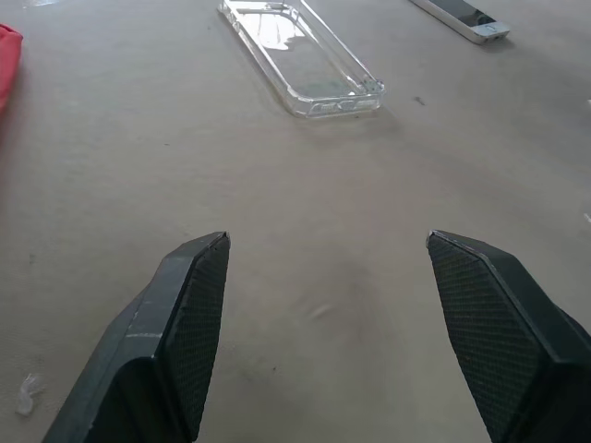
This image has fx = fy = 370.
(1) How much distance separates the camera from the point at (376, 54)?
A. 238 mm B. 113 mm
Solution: A
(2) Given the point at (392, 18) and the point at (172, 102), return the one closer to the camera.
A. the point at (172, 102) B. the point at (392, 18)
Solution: A
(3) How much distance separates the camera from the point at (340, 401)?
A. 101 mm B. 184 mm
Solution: A
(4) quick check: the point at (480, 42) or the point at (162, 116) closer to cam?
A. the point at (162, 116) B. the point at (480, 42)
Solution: A
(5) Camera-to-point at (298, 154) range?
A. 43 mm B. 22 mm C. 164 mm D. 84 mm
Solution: C
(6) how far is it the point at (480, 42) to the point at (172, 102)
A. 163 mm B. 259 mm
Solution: B
